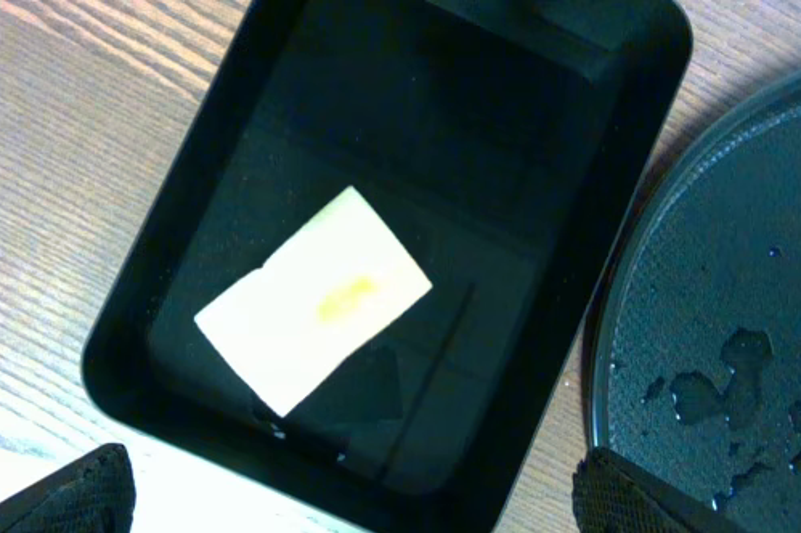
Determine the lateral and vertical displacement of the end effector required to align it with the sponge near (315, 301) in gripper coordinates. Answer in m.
0.017 m to the left, 0.030 m down
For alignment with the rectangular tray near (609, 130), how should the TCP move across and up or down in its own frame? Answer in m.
0.132 m to the right, 0.028 m up
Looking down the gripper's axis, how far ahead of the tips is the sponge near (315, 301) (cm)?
roughly 12.8 cm
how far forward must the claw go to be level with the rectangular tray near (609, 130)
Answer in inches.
roughly 8.2 in
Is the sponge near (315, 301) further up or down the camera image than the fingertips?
up
